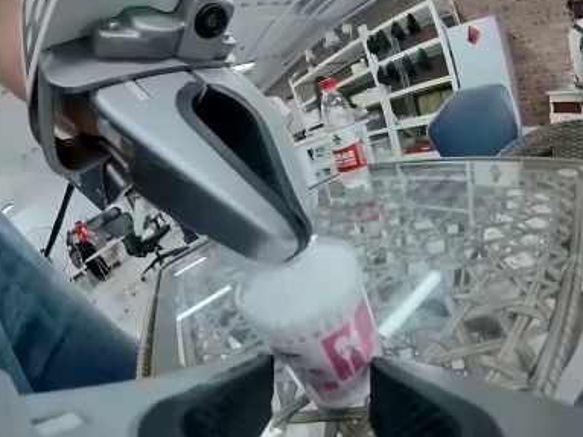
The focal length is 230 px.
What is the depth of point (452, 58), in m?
1.788
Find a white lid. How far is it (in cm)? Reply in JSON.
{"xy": [293, 282], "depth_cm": 9.4}
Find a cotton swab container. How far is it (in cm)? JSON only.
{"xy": [329, 340], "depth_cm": 8.2}
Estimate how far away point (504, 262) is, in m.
0.165
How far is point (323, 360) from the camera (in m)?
0.085
